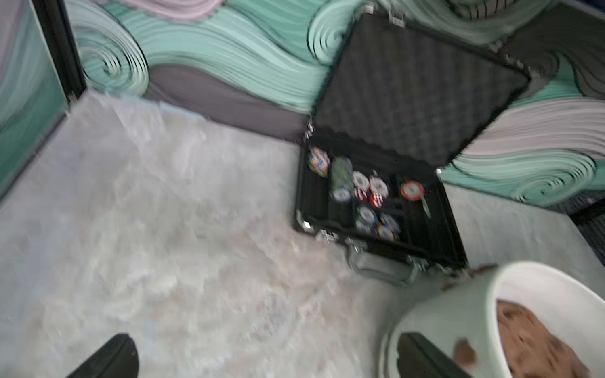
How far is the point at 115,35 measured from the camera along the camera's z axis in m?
0.413

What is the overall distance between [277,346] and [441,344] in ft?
0.575

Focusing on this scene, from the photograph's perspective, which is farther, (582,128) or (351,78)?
(582,128)

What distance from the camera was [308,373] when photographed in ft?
1.065

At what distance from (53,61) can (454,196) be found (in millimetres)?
818

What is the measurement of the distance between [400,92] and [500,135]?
27.4cm

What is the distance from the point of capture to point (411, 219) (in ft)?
1.707

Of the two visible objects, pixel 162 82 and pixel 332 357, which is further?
pixel 162 82

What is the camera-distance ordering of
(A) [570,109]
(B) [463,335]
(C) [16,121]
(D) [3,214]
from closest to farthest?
(B) [463,335]
(D) [3,214]
(C) [16,121]
(A) [570,109]

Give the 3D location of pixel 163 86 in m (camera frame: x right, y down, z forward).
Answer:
(-0.258, -0.177, 0.474)

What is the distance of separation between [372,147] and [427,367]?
0.490 meters

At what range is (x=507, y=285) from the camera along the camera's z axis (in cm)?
35.3

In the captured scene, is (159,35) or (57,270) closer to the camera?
(57,270)

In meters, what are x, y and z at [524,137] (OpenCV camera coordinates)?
(0.444, -0.097, 0.615)

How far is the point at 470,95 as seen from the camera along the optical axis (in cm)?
47.9

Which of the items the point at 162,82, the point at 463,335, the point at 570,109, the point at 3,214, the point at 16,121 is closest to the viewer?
the point at 463,335

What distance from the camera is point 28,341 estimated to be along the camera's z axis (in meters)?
0.238

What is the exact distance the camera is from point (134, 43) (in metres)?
0.422

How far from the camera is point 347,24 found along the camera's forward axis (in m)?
0.417

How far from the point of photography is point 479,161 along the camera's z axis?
0.658m

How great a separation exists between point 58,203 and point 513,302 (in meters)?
0.588

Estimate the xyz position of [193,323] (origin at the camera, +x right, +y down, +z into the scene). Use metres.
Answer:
(-0.130, 0.150, 0.305)

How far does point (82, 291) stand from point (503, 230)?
2.534 feet
